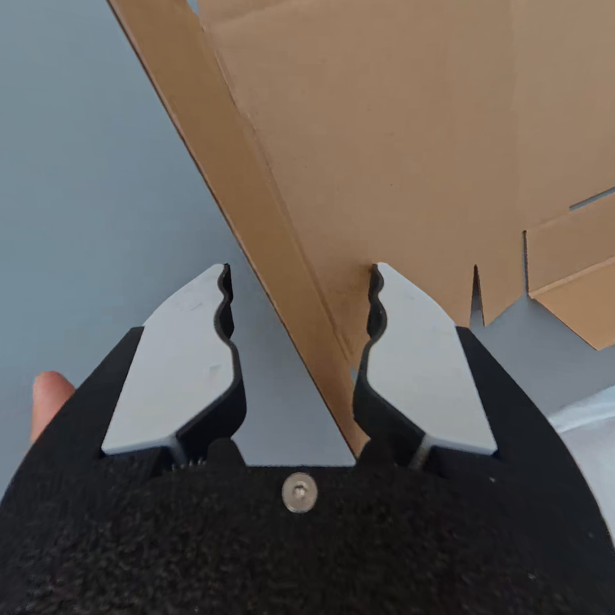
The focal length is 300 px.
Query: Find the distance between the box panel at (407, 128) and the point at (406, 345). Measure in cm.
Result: 13.0 cm
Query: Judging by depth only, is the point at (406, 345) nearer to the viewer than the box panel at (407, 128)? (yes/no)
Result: yes
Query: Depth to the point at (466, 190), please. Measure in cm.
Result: 17.7 cm
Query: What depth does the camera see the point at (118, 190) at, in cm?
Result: 14.5 cm
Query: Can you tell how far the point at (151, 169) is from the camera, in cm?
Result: 14.4 cm
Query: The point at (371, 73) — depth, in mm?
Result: 139 mm
